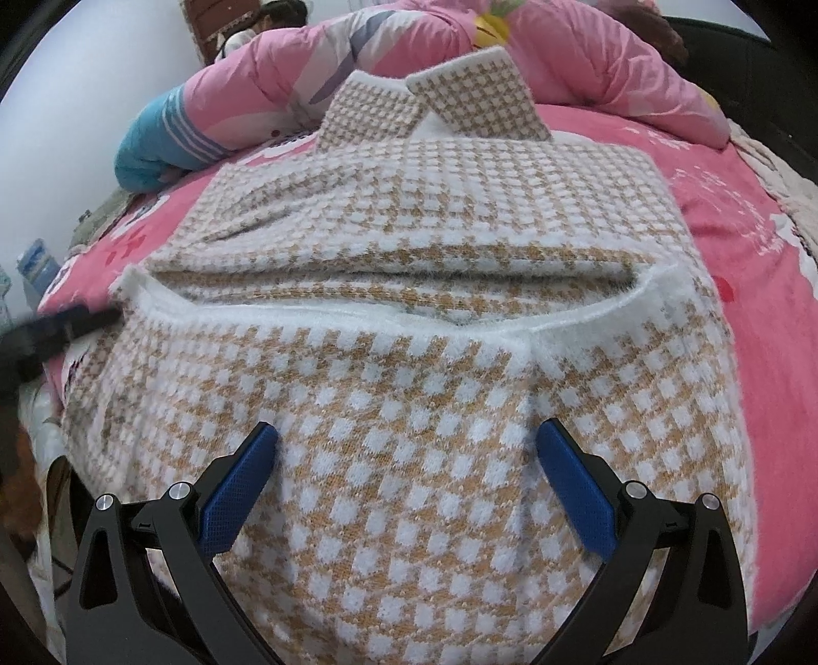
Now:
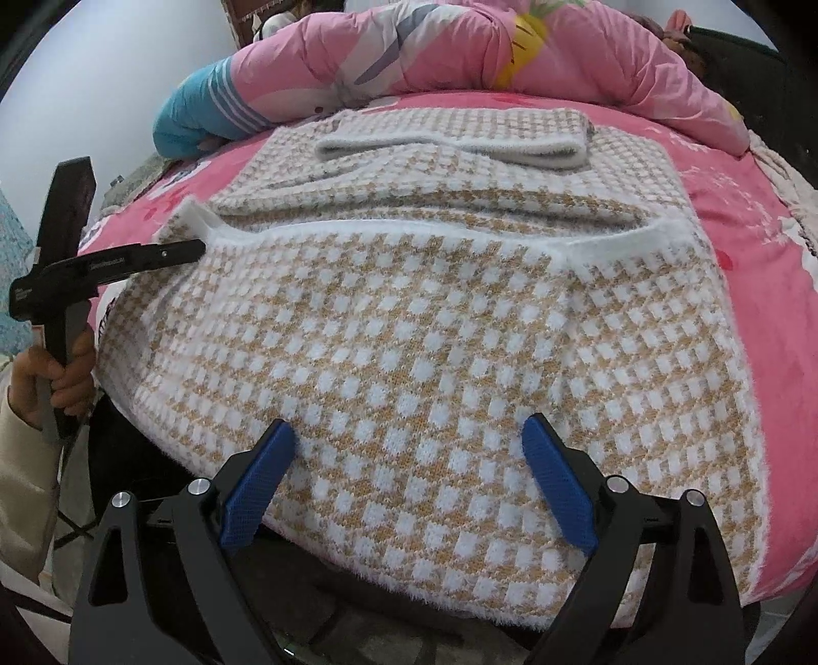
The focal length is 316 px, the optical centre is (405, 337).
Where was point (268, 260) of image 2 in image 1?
[193, 352]
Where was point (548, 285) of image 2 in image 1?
[505, 391]
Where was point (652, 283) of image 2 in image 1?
[639, 364]
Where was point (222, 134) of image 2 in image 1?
[181, 165]
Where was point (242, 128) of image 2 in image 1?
[199, 158]
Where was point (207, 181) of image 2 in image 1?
[161, 222]
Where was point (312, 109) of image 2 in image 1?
[268, 133]
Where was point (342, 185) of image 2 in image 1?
[266, 248]
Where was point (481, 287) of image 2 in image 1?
[422, 397]
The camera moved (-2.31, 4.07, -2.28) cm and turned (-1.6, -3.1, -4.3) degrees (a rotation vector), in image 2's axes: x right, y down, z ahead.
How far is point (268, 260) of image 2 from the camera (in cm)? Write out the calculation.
Same point in image 1: (193, 352)
Lens distortion: too large to triangulate
Depth by eye ≈ 16.8 cm
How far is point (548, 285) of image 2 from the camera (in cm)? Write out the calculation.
Same point in image 1: (505, 391)
Lens distortion: too large to triangulate
Depth by eye ≈ 12.8 cm
